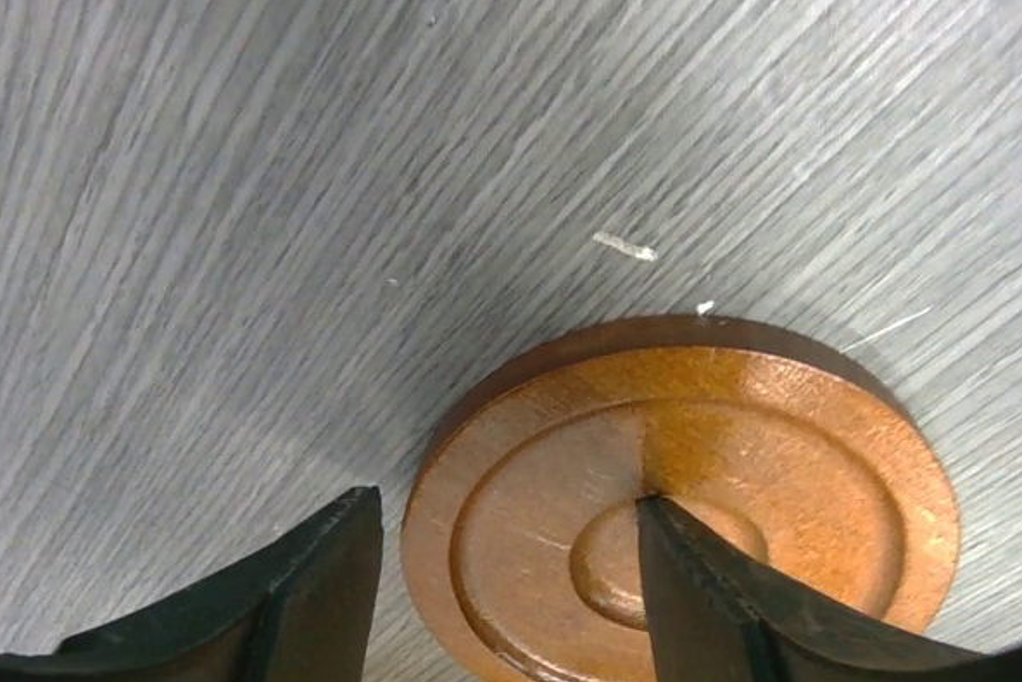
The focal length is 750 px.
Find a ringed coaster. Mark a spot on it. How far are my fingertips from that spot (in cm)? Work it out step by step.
Where the fingertips would meet: at (508, 505), depth ≈ 14.9 cm
Ringed coaster: at (712, 411), depth ≈ 13.1 cm
Ahead = object depth − fingertip depth = 13.1 − 14.9 = -1.8 cm
Right of the fingertips ≈ 3.6 cm
Down from the fingertips ≈ -1.9 cm
Total distance = √(ahead² + right² + down²) = √((-1.8)² + 3.6² + (-1.9)²) = 4.5 cm
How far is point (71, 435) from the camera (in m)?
0.158
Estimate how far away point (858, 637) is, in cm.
7.4
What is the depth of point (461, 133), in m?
0.114
